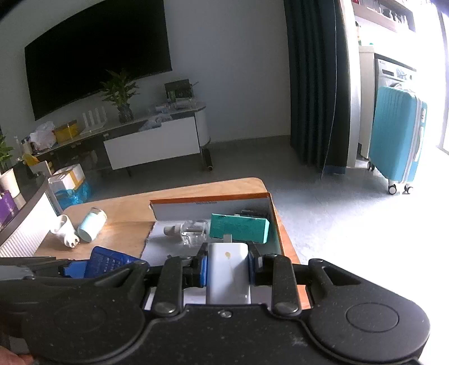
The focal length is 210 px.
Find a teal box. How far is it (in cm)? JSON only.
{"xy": [244, 228], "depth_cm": 23.9}
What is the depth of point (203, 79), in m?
1.35
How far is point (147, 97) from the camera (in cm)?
136.8
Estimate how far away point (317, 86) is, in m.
1.00
